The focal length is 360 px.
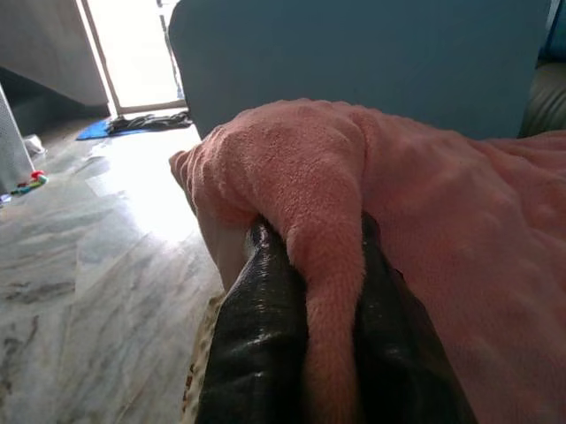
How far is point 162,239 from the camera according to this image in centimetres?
113.7

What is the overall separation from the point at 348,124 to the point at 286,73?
10.12 inches

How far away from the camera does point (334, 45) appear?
33.0 centimetres

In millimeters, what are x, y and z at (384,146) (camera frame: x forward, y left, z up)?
(108, -29, 20)

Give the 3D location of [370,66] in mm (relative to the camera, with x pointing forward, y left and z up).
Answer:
(339, -77, 138)

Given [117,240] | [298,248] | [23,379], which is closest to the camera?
[298,248]

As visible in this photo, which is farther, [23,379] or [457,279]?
[23,379]

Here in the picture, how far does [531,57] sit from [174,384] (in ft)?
2.486

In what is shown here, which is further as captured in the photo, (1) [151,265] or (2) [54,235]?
(2) [54,235]

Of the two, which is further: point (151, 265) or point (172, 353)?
point (151, 265)

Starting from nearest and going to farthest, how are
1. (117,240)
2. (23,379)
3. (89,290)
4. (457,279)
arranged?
(457,279) < (23,379) < (89,290) < (117,240)

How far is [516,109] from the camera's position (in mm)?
363

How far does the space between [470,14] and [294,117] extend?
32.5cm

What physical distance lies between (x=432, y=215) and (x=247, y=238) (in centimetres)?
5.8

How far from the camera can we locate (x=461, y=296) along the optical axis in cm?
9.4

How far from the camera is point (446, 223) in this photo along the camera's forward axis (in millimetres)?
107

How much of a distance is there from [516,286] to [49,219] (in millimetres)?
1526

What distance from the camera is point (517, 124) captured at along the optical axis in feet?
1.210

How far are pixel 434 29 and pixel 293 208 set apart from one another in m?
0.339

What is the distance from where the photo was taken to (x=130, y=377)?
2.388 feet

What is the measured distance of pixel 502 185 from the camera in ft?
0.436

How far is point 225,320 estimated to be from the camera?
0.197 ft

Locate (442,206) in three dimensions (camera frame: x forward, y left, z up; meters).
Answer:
(0.110, -0.047, 0.002)
